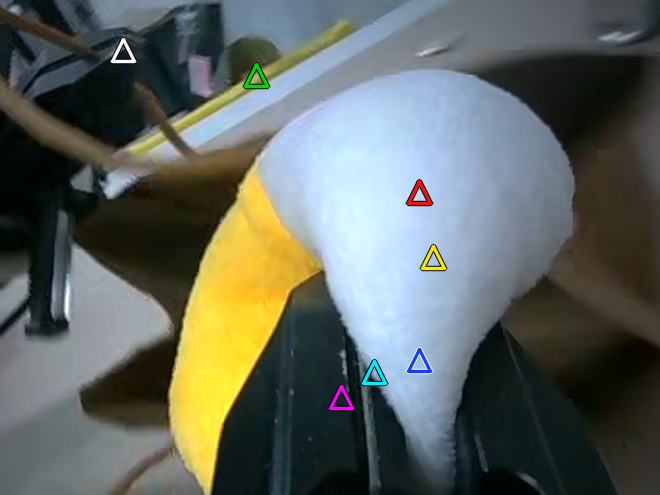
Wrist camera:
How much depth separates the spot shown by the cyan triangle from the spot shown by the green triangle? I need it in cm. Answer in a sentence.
Along the optical axis, the spot shown by the green triangle is offset behind the spot shown by the cyan triangle by 84.5 centimetres.
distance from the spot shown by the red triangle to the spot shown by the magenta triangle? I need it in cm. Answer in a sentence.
In the real scene, the spot shown by the red triangle and the spot shown by the magenta triangle are separated by 2.2 centimetres, point to point.
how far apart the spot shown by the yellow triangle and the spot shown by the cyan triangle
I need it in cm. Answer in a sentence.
The vector from the spot shown by the yellow triangle to the spot shown by the cyan triangle has a length of 1.3 centimetres.
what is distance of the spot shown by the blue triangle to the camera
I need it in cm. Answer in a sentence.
The spot shown by the blue triangle appears at a camera distance of 6.1 centimetres.
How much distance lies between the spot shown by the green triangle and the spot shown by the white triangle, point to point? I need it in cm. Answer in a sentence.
A string stretched from the spot shown by the green triangle to the spot shown by the white triangle would measure 71.9 centimetres.
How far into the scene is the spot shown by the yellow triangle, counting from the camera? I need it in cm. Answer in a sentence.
From the lens, the spot shown by the yellow triangle is about 6.2 centimetres away.
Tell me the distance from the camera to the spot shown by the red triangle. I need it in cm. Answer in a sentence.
From the lens, the spot shown by the red triangle is about 6.4 centimetres away.
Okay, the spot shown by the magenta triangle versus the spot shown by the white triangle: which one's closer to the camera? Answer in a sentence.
Between the spot shown by the magenta triangle and the spot shown by the white triangle, the one more in the foreground is the spot shown by the magenta triangle.
